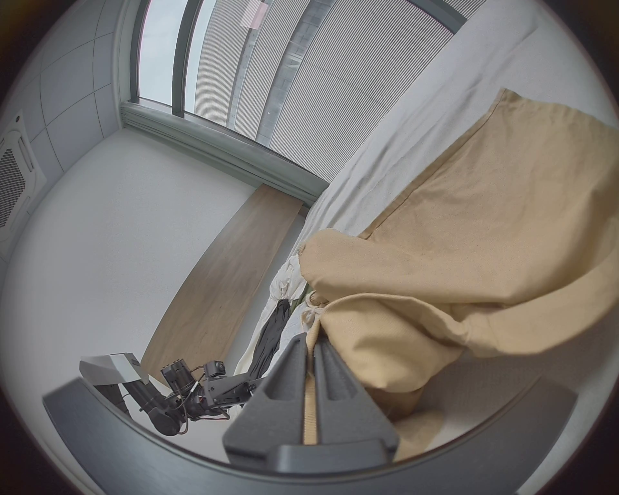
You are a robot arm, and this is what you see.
shallower of the surface at column 456, row 248 and the surface at column 268, row 328: surface at column 456, row 248
d(the surface at column 456, row 248, the surface at column 195, row 217) (inches): 51.8
the surface at column 245, row 121 to the surface at column 187, row 216 straight line (inches): 33.5
